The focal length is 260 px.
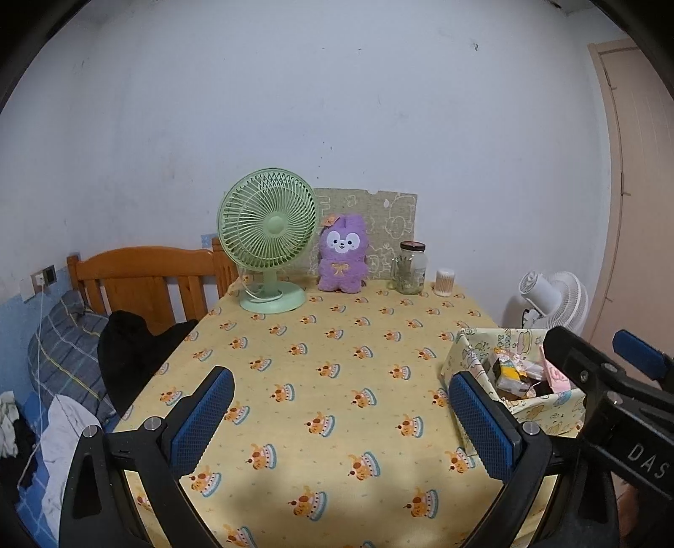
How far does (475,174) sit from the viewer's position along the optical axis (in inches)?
27.48

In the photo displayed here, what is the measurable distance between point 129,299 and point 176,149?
0.610 m

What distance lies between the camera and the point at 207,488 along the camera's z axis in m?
0.197

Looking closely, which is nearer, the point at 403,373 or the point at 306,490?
the point at 306,490

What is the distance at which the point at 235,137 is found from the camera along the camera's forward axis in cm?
63.8

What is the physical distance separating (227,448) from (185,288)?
2.319 feet

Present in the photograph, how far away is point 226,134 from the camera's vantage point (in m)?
0.631

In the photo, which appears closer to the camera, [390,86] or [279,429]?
[279,429]

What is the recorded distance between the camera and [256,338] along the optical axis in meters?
0.490

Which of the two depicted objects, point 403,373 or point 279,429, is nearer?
point 279,429

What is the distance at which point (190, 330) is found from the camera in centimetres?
85.2

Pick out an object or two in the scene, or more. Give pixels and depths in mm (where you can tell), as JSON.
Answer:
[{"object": "glass jar", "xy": [411, 268]}, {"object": "cotton swab tub", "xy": [445, 281], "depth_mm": 706}, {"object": "green desk fan", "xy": [270, 240], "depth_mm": 494}, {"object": "purple plush bunny", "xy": [341, 257], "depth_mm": 693}, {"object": "printed fabric box", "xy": [468, 350], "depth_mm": 298}]

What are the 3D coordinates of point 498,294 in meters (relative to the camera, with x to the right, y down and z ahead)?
(0.603, -0.004, 0.859)

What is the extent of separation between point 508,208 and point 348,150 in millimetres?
581

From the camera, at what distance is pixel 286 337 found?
19.71 inches

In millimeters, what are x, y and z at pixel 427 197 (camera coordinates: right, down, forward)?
(270, -301, 732)

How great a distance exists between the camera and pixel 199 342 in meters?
0.459

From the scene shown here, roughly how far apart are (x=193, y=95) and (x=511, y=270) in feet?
4.214
